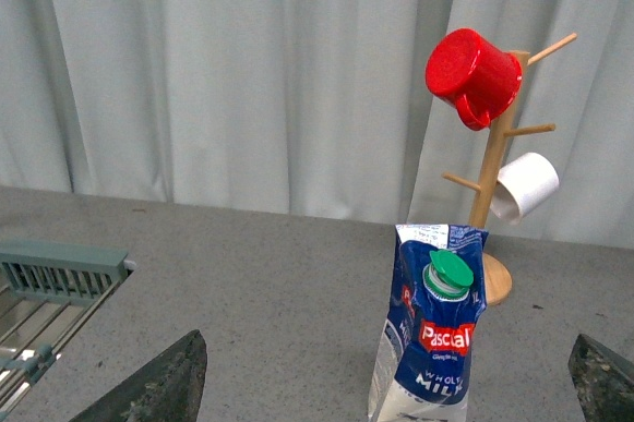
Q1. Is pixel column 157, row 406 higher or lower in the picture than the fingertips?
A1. lower

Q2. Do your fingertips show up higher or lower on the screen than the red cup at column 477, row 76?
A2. lower

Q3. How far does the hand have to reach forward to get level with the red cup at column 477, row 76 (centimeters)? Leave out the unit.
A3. 36.0

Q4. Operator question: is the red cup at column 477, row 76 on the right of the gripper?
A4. yep

